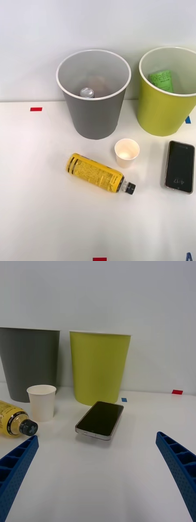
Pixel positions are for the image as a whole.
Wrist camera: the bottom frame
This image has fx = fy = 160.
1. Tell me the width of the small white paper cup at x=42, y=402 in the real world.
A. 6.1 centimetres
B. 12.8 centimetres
A.
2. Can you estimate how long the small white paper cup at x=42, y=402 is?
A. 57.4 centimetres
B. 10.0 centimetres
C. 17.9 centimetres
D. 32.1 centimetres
B.
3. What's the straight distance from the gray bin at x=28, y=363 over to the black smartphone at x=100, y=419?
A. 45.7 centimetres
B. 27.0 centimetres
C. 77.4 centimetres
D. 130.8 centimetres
B.
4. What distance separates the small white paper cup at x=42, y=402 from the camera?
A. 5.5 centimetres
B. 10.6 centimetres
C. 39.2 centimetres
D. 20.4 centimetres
C.
